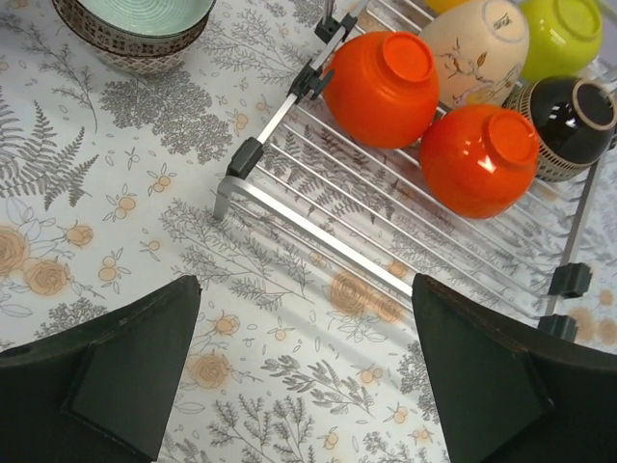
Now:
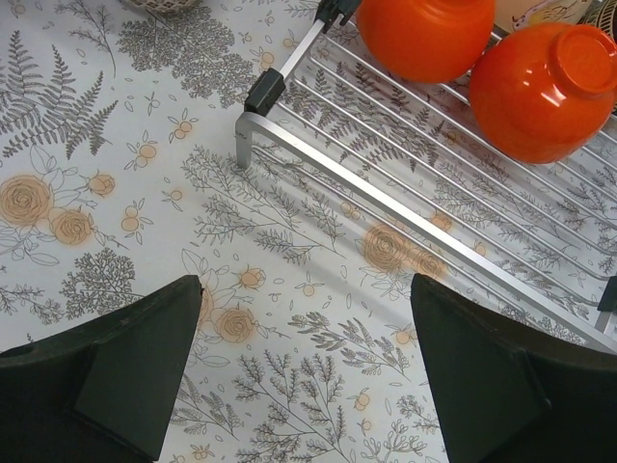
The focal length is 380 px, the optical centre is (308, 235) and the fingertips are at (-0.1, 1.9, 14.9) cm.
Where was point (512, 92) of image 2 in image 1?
[455, 158]
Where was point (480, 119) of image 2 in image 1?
[429, 179]
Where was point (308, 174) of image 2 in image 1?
[279, 226]
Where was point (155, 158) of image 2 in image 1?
[134, 210]
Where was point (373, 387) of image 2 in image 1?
[341, 425]
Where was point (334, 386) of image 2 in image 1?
[304, 426]
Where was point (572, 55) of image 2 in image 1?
[500, 133]
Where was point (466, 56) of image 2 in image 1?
[416, 127]
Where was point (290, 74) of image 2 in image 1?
[266, 140]
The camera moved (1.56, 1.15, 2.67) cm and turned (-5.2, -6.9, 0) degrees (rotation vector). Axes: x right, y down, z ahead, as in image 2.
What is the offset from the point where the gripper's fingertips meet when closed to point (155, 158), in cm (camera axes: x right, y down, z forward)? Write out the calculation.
In image 1: (134, 210)
Lens distortion: small
Corrected for the turn = (134, 210) rotated by (5.2, 6.9, 0) degrees = (185, 177)
Disparity in x = 185 − 155 = 30 px
Pixels from centre = 185 − 308 = -123 px
Depth = (focal length × move right − pixels from centre × move ahead) / disparity = (380 × 1.56 − (-123) × 2.67) / 30 = (592.8 − (-328.41)) / 30 = 921.21 / 30 = 30.7 cm
Right of the camera ≈ -12.5 cm
Down from the camera ≈ -6.3 cm
Offset = (right, down, depth) − fingertips = (-12.5, -6.3, 30.7) − (-0.1, 1.9, 14.9) = (-12.4, -8.2, 15.8) cm
If I closed now, would that point be between the fingertips? no
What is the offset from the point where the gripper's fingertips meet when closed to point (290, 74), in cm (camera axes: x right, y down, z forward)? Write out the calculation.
In image 1: (266, 140)
Lens distortion: small
Corrected for the turn = (266, 140) rotated by (5.2, 6.9, 0) degrees = (311, 103)
Disparity in y = 103 − 74 = 29 px
Pixels from centre = 103 − 235 = -132 px
Depth = (focal length × move down − pixels from centre × move ahead) / disparity = (380 × 1.15 − (-132) × 2.67) / 29 = (437 − (-352.44)) / 29 = 789.44 / 29 = 27.2 cm
Right of the camera = (x − centre x) × depth / focal length = (290 − 308) × 27.2 / 380 = -1.3 cm
Down from the camera = (y − centre y) × depth / focal length = (74 − 235) × 27.2 / 380 = -11.5 cm
Offset = (right, down, depth) − fingertips = (-1.3, -11.5, 27.2) − (-0.1, 1.9, 14.9) = (-1.2, -13.4, 12.3) cm
If I closed now, would that point be between the fingertips? no
